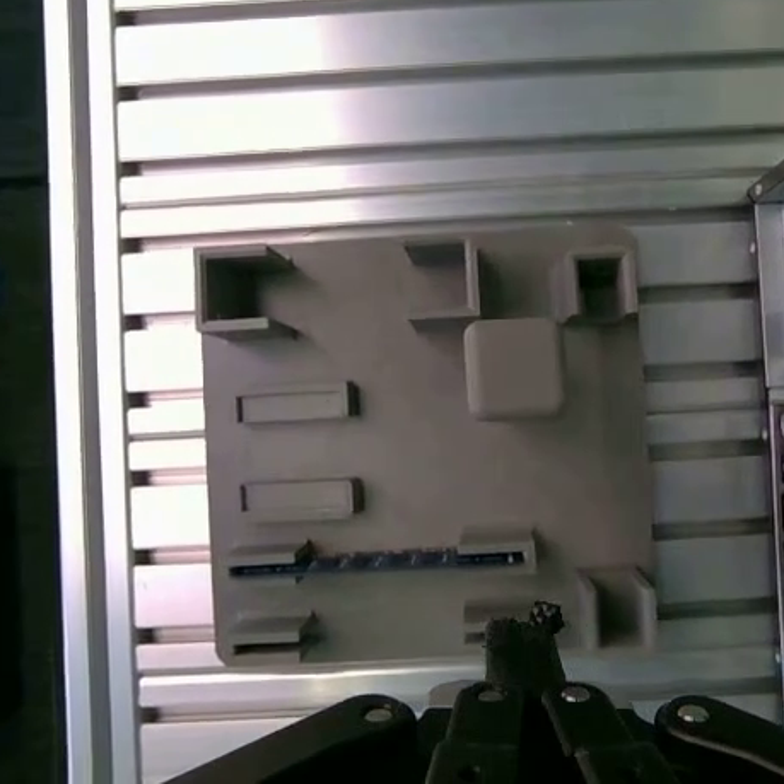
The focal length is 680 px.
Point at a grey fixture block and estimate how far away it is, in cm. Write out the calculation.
Pixel: (511, 356)
Edges: (511, 320), (517, 419)
Apparent size = √((517 - 511)² + (419 - 320)²) = 99 px
True size ≈ 2.9 cm
Distance from the camera = focal length × true size / apparent size = 680 × 2.9 / 99 = 19.9 cm
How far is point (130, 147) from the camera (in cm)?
34.8
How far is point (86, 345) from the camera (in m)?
0.34
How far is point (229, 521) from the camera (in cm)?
33.4
